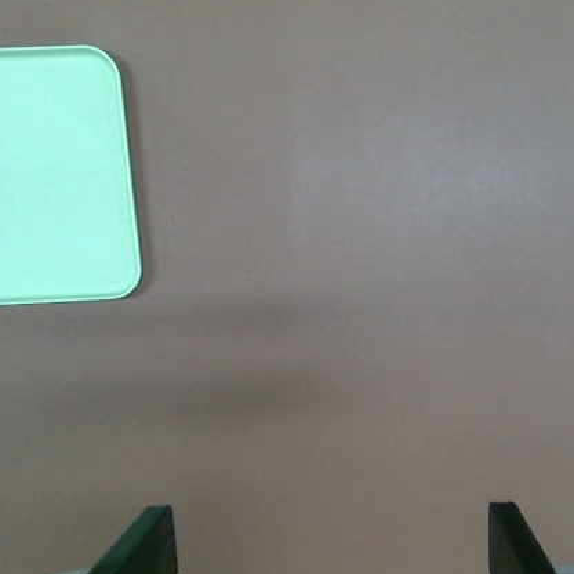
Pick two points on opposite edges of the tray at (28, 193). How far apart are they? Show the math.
Actual size ≈ 26.8 cm
Edges: (23, 48), (32, 302)
Apparent size = √((32 − 23)² + (302 − 48)²) = 254 px
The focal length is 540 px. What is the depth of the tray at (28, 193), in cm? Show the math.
Distance = focal length × actual size / apparent size = 540 × 26.8 / 254 = 57.0 cm
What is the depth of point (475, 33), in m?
0.567
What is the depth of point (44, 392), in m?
0.617
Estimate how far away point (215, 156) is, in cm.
58.1
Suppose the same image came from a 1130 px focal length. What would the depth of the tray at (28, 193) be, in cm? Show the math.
Distance = focal length × actual size / apparent size = 1130 × 26.8 / 254 = 119.2 cm
